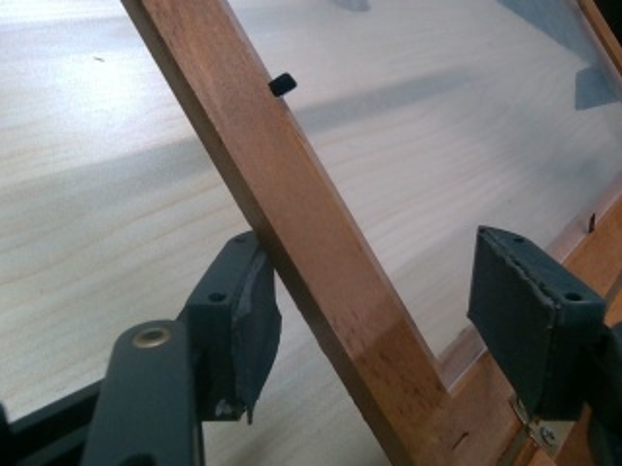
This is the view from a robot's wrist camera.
Is the separation between the point near (310, 241) and the camera under 50 millimetres? Return a boolean. false
Report the depth value at point (10, 270). Give it in mm. Just the number. 140
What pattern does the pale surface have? It has a streaky wood grain pattern.
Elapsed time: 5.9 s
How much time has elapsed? 5.9 seconds have elapsed.
Check whether the distance from the camera to point (290, 243) is below 65 millimetres. Return a boolean. false
i need the depth for point (298, 290)
Give it in mm. Just the number. 84
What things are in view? Wooden frame, dark gripper jaws, pale wood-grain surface
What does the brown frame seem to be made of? Wood
